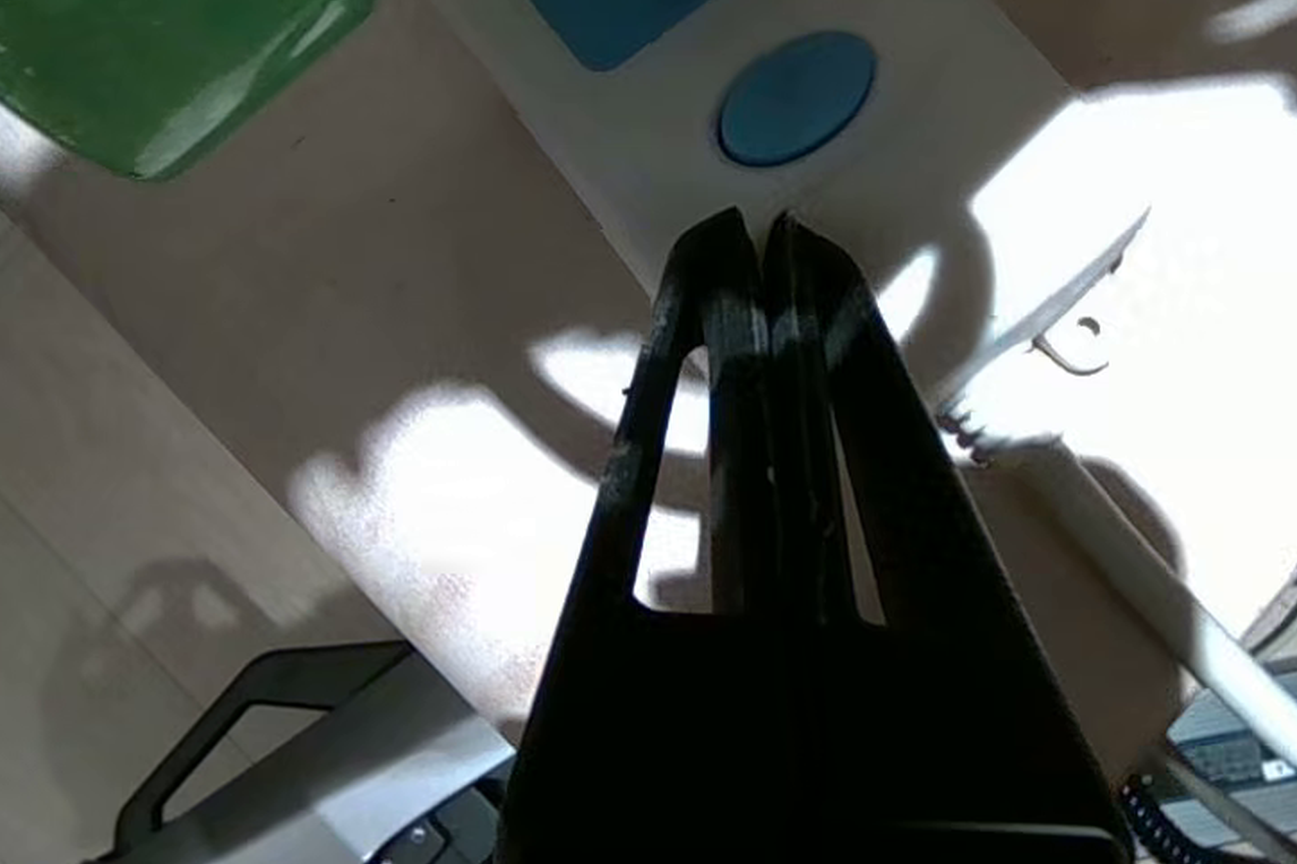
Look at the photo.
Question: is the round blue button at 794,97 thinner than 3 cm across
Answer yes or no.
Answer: Yes

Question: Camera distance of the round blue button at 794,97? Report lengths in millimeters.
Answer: That's 135 mm.

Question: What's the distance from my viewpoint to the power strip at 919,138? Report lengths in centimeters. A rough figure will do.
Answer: Approximately 13 cm.

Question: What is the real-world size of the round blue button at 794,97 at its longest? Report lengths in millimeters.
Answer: 21 mm end to end.

